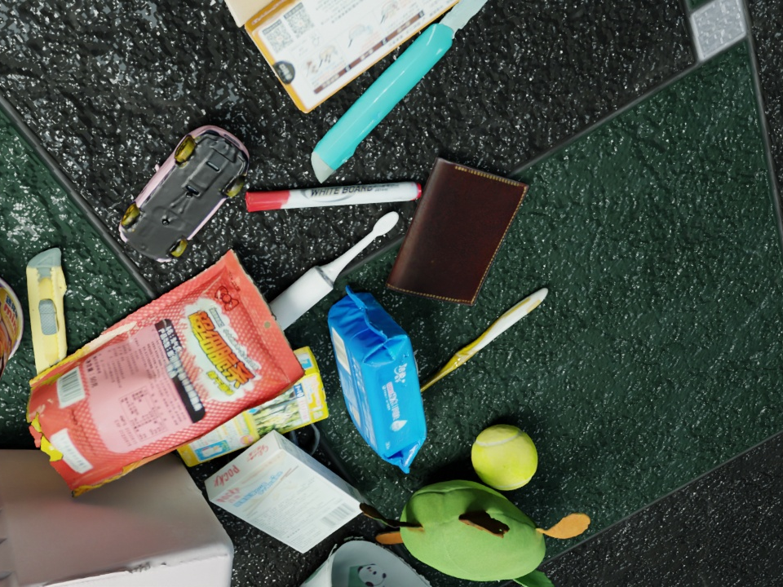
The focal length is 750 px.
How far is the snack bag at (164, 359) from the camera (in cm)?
59.7
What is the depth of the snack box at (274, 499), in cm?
71.7
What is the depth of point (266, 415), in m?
0.645
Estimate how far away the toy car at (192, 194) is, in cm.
57.0
